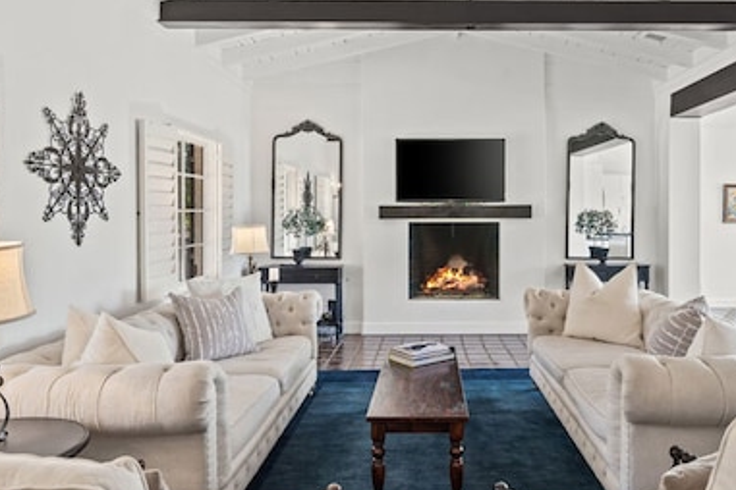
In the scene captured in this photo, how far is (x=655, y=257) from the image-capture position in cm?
669

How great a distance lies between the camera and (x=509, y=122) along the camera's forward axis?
21.9 ft

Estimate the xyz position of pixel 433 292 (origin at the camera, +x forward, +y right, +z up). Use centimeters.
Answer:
(693, 75, -52)

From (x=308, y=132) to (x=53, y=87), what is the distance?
12.6 feet

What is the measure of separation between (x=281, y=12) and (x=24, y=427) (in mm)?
3312

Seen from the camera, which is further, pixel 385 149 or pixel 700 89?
pixel 385 149

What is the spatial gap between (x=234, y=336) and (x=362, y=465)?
1.16m

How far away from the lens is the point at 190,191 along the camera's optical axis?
18.4 feet

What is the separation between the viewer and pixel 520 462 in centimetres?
330

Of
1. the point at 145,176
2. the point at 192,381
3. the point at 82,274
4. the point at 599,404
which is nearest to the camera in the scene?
the point at 192,381

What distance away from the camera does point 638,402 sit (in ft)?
7.74

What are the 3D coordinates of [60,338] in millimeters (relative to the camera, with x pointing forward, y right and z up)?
(3490, -1576, -479)

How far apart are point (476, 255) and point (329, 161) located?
6.43 feet

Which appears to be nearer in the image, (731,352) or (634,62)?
(731,352)

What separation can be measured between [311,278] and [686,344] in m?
4.27

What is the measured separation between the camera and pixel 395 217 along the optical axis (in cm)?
683

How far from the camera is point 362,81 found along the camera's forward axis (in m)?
6.93

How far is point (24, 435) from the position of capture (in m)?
2.28

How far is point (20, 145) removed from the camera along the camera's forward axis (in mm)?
3204

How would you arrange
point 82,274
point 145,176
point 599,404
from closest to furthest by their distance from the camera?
point 599,404
point 82,274
point 145,176

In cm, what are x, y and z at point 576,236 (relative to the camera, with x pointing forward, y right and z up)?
(674, 233, 10)

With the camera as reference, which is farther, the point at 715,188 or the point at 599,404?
the point at 715,188

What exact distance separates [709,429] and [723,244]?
6.56 metres
